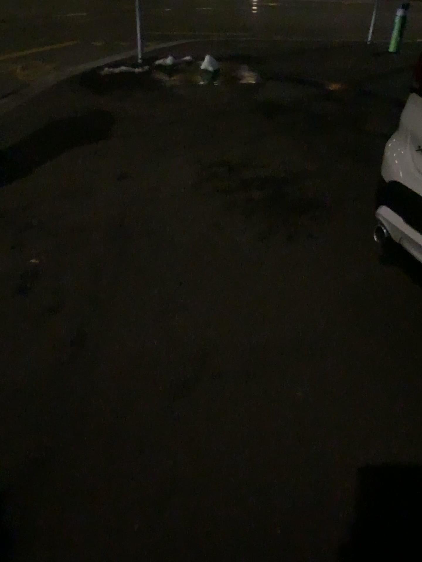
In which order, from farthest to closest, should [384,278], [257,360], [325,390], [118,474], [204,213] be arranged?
[204,213] → [384,278] → [257,360] → [325,390] → [118,474]

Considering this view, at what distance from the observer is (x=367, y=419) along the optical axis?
5.32ft

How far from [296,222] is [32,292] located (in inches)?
61.4

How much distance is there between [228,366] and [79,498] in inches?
27.5

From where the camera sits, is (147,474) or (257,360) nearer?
(147,474)

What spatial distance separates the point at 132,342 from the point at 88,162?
2000mm

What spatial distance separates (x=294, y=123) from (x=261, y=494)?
12.7ft

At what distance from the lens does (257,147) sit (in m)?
3.94

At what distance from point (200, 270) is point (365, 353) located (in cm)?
87

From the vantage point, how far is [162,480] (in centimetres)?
139

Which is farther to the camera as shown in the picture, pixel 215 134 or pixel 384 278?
pixel 215 134

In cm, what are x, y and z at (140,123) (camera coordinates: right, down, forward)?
(-64, -140, 433)

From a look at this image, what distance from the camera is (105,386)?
1.69m

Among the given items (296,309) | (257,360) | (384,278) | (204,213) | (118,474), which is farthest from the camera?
(204,213)

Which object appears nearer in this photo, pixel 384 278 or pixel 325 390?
pixel 325 390

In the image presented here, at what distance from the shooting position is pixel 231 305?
2113mm

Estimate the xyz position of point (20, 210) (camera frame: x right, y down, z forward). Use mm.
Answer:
(-1122, -379, 2773)

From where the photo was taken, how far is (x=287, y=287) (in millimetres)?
2264

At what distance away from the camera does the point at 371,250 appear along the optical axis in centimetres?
259

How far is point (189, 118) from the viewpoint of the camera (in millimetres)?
4520

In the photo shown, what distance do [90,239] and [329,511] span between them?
1767 millimetres

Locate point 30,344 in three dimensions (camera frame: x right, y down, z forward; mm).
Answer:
(-707, 275, 1854)

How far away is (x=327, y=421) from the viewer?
1605 mm
